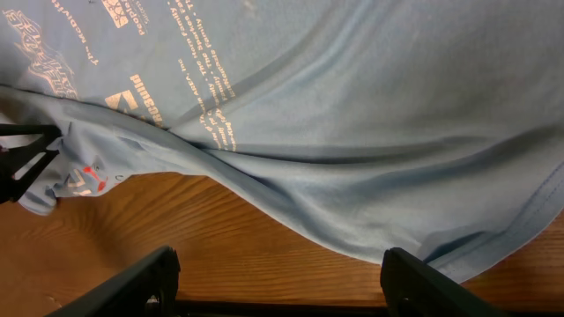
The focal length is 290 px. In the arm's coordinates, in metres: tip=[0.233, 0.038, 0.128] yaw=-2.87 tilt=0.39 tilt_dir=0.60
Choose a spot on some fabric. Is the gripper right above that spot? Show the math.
Fabric: pixel (367, 111)
Going straight down, the gripper lands at: (351, 111)
Error right in the image ~ 0.011 m
Error up in the image ~ 0.001 m
Image right, in the arm's axes = (cos(yaw), sin(yaw)) = (cos(-2.87), sin(-2.87)) = (-0.963, -0.268)
Image up, in the arm's axes = (-sin(yaw), cos(yaw)) = (0.268, -0.963)
Move = error right * image right + error up * image up = 0.011 * (-0.963, -0.268) + 0.001 * (0.268, -0.963) = (-0.010, -0.004) m
Goal = tip + move = (0.233, 0.038) + (-0.010, -0.004) = (0.223, 0.034) m
Distance to move = sqrt((-0.010)**2 + (-0.004)**2) = 0.011 m
Lined up (within 0.02 m)? 0.011 < 0.02, so yes
